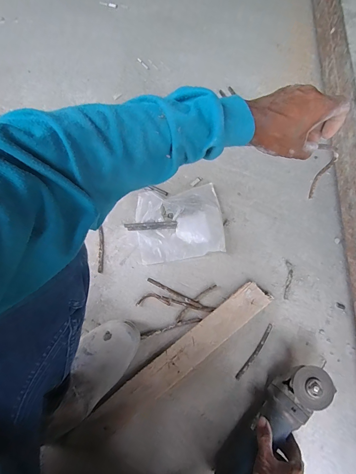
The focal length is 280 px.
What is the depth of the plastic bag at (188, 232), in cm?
65.0
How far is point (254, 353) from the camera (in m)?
0.584
